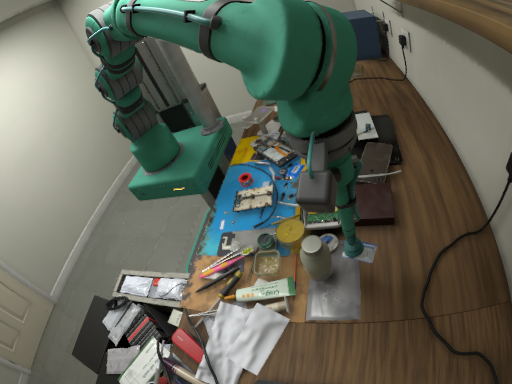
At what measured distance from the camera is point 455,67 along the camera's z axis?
0.42m

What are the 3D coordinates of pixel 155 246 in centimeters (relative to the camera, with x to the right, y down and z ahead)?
(-78.4, 42.5, 180.6)

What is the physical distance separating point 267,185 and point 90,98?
2828 mm

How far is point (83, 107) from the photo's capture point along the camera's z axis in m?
2.28

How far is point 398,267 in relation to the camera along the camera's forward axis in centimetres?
40.6

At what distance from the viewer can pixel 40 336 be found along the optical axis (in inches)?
57.81

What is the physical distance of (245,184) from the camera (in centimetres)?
71.4

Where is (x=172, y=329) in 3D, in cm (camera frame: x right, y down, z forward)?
(-27.8, 45.8, 71.2)

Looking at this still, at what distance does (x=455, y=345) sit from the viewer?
263 mm

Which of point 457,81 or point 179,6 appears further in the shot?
point 457,81

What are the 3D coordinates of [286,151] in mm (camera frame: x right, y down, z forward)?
(92, -122, 741)

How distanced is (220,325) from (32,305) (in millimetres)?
2434

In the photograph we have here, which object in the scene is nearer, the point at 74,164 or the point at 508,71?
the point at 508,71

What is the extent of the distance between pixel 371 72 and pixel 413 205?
30.76 inches

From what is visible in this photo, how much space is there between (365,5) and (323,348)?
182.3 cm

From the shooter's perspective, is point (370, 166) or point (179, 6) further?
point (370, 166)

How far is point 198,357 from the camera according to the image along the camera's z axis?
0.39 m

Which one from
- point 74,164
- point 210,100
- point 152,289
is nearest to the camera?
point 152,289

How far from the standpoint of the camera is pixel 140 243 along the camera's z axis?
1.89m

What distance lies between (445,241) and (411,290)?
0.427 feet

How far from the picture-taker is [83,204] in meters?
2.27

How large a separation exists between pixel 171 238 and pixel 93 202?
1.34m

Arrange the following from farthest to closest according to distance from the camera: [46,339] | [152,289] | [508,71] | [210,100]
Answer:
[46,339], [210,100], [152,289], [508,71]
